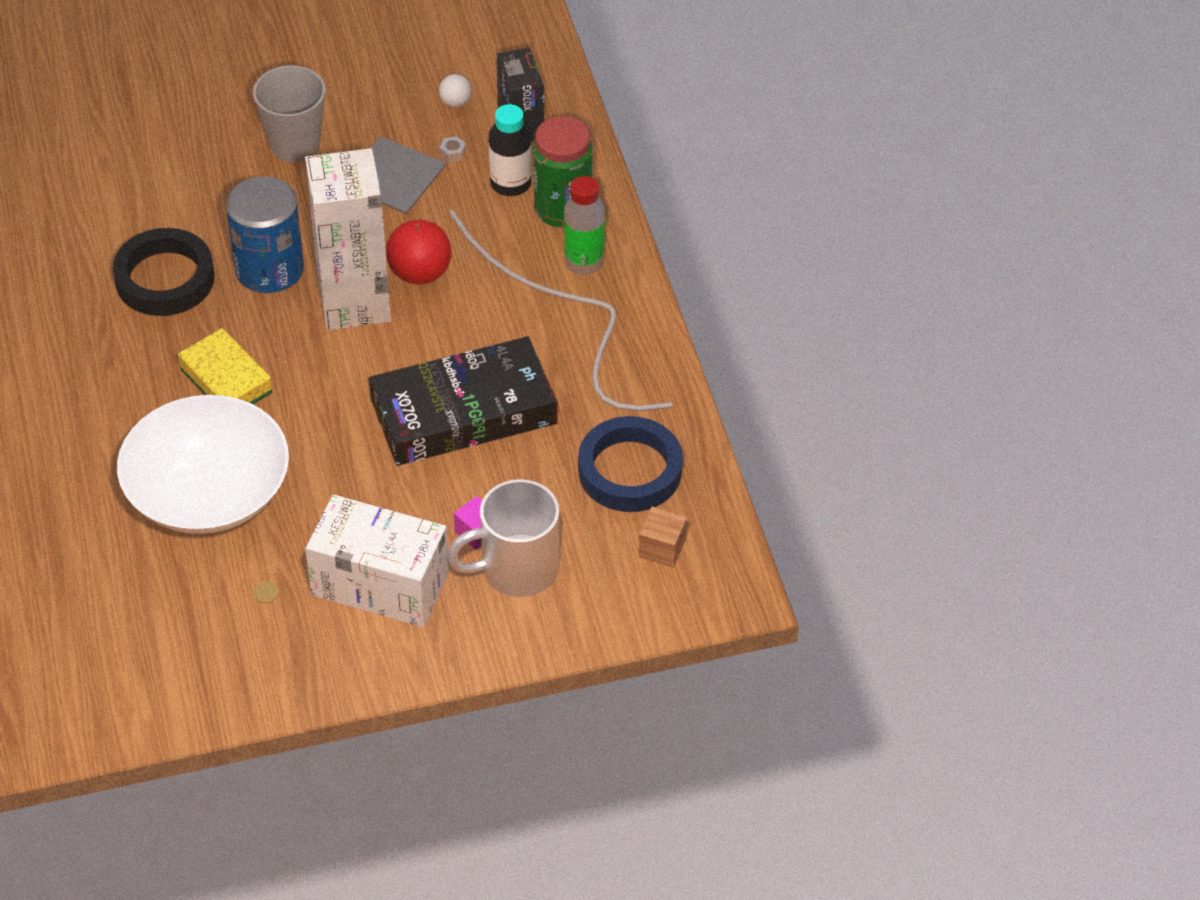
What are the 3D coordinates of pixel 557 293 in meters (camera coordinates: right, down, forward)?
(-0.045, -0.167, 2.967)

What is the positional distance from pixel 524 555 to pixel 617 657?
0.133m

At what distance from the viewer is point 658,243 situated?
4122 millimetres

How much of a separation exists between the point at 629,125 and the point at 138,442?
1.643 metres

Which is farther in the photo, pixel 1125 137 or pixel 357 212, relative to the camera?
pixel 1125 137

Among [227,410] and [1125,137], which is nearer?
[227,410]

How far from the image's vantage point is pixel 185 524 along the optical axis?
9.073ft

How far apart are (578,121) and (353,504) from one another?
53.3 centimetres

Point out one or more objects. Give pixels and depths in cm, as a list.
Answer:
- bottle (584, 227): 293.3 cm

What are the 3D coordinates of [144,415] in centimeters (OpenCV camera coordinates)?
(-46.8, -3.5, 286.4)

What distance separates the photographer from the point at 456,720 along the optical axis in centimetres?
359.5

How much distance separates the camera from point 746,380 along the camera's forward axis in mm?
3958

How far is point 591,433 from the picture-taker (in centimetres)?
282.3

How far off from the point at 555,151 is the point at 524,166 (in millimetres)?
99

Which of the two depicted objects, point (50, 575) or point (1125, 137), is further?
point (1125, 137)

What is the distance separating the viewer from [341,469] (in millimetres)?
2822

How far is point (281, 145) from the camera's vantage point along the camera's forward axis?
3.069 meters

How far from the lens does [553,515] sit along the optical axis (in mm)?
2706
